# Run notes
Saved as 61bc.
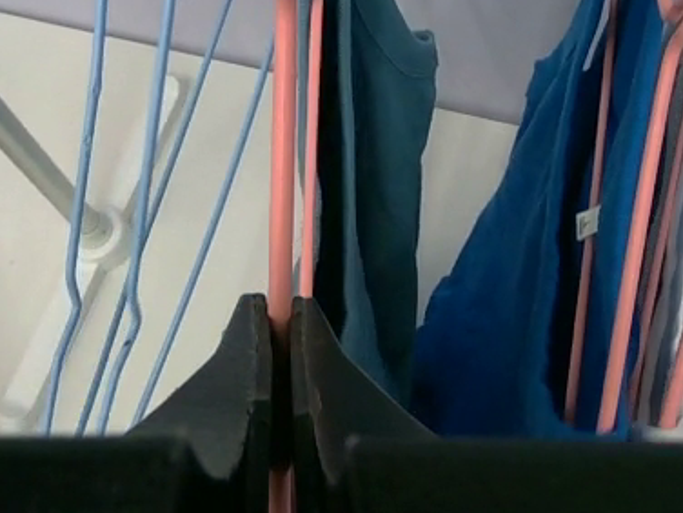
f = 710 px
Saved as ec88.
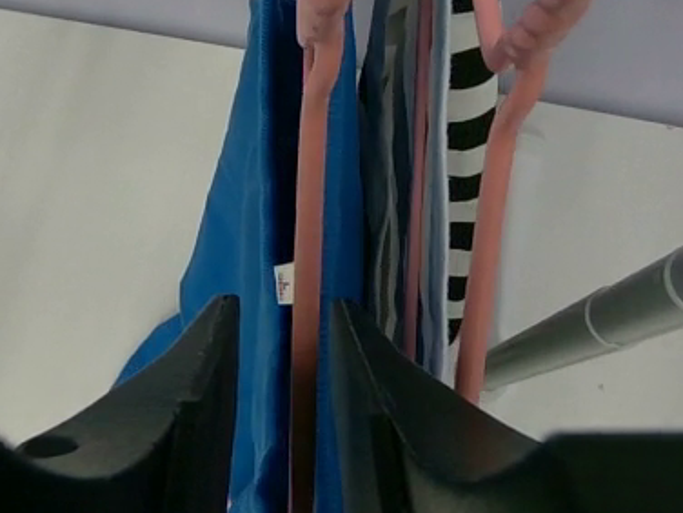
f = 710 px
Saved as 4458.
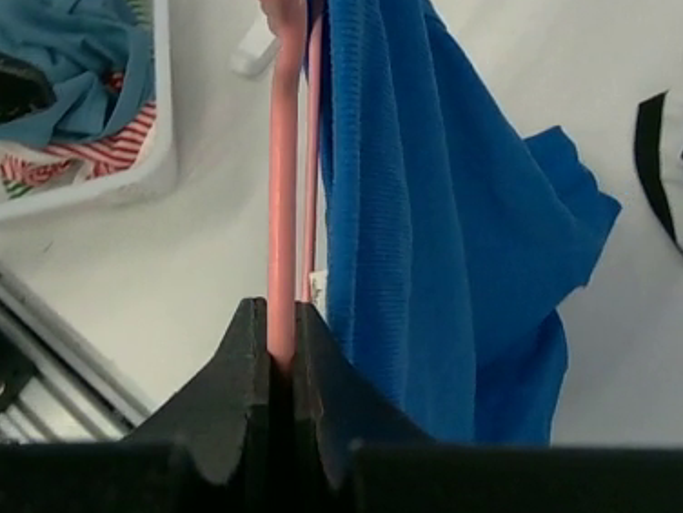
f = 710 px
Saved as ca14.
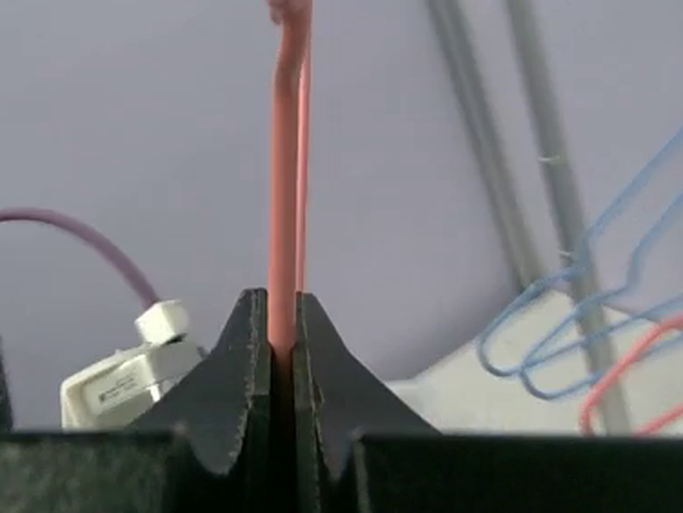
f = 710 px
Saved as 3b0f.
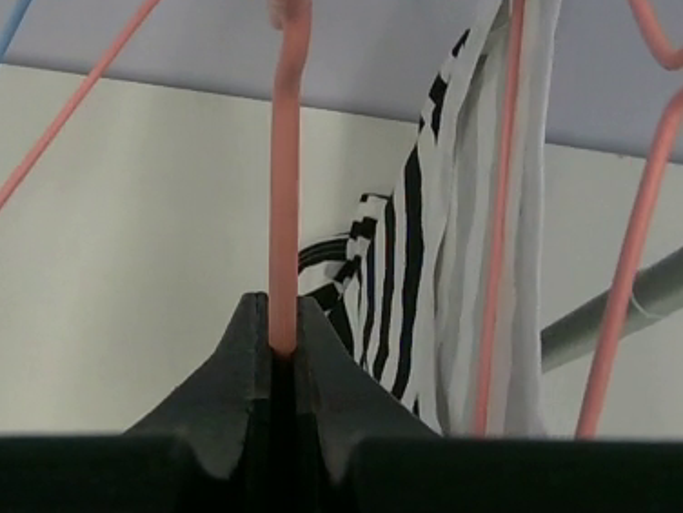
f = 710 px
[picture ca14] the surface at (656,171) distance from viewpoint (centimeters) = 77
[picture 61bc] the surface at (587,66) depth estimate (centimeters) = 33
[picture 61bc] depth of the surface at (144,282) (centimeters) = 65
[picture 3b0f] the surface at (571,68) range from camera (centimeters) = 55
